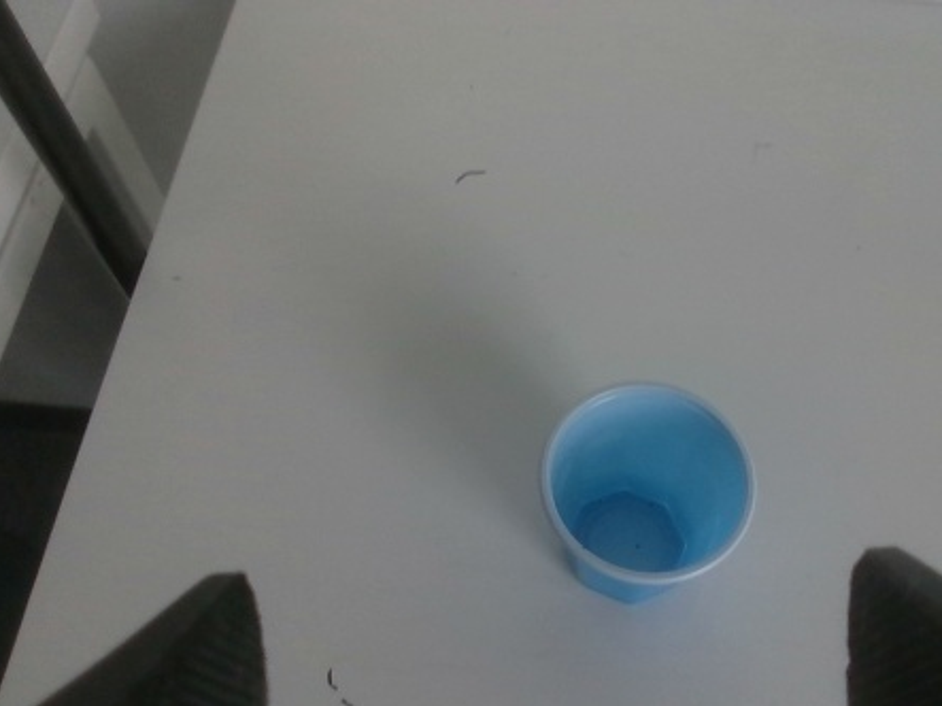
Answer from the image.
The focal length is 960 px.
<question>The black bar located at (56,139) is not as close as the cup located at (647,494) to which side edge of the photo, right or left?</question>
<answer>right</answer>
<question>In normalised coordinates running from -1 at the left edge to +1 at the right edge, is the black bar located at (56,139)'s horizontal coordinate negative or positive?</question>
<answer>negative</answer>
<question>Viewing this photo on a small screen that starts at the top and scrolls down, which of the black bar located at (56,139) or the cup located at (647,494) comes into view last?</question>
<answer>the cup</answer>
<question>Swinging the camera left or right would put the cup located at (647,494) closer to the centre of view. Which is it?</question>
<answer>right</answer>
